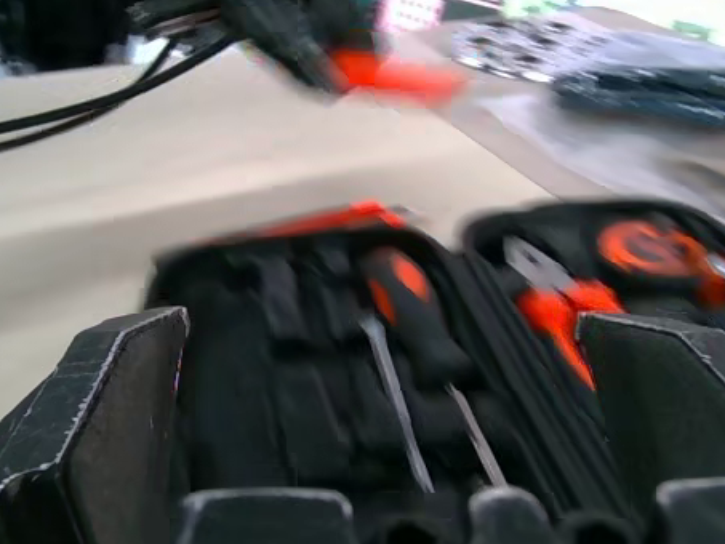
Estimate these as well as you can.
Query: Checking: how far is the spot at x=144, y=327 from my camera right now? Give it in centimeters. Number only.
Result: 8.4
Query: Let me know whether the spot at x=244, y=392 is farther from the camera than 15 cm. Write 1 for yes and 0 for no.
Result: 1
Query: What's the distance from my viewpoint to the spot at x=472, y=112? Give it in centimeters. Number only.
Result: 53.0
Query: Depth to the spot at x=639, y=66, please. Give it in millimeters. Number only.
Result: 508
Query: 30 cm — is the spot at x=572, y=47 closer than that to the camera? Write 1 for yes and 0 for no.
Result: 0
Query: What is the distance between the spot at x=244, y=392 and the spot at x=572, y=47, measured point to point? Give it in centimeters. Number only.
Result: 57.1
